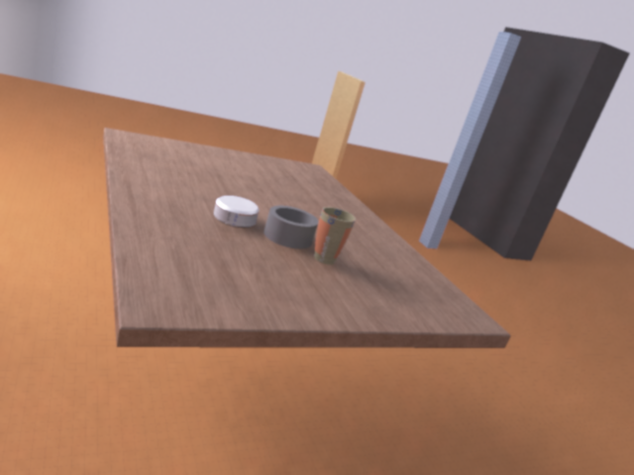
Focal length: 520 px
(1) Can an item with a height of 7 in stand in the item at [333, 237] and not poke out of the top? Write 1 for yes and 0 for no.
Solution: 0
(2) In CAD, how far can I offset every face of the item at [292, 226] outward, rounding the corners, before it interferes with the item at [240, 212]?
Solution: 1 in
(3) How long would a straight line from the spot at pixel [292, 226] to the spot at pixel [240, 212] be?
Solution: 4 in
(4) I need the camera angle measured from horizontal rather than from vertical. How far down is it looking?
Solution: 21°
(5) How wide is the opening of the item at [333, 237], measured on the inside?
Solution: 2 in
